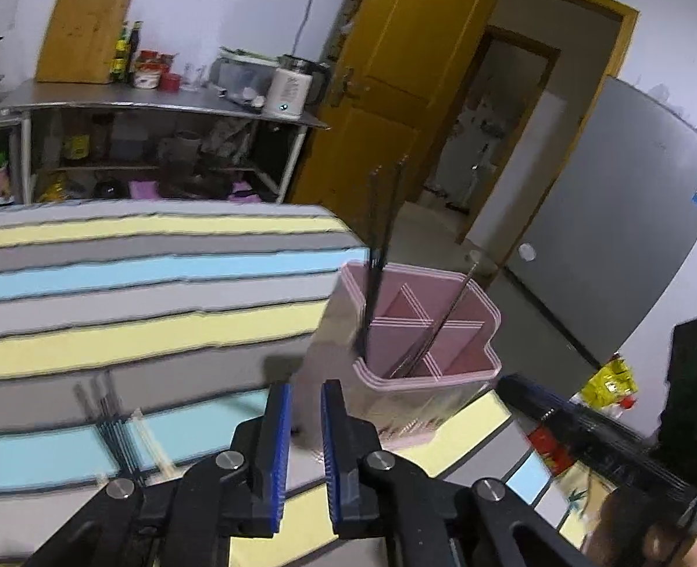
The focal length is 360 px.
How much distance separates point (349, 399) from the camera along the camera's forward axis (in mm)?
241

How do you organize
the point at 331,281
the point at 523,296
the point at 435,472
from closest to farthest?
the point at 435,472, the point at 331,281, the point at 523,296

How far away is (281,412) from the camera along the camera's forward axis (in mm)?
97

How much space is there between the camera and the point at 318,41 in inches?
58.33

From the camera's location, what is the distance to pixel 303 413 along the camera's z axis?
0.299 metres

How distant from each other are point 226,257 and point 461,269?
2.454m

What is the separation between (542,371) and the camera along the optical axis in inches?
40.84

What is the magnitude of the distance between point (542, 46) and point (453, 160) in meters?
1.668

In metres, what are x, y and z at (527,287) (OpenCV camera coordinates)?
(0.592, 0.008, 1.075)

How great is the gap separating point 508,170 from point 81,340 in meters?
3.099

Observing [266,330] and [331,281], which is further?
[331,281]

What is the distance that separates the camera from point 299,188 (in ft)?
5.208

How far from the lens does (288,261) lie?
49.7cm

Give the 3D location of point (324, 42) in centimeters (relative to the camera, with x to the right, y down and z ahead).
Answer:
(-8.5, -121.4, 150.7)

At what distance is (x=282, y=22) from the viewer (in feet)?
4.299

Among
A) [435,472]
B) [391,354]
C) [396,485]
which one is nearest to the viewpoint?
[396,485]

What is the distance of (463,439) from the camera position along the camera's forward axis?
1.165 ft

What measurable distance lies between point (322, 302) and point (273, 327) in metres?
0.090

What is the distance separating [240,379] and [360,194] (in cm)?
168.1

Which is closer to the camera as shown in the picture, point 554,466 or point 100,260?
point 100,260

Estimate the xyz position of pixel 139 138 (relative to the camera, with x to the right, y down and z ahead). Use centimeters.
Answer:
(-82.0, -59.7, 117.0)

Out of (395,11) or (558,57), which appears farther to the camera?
(558,57)

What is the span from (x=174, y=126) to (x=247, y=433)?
1551mm
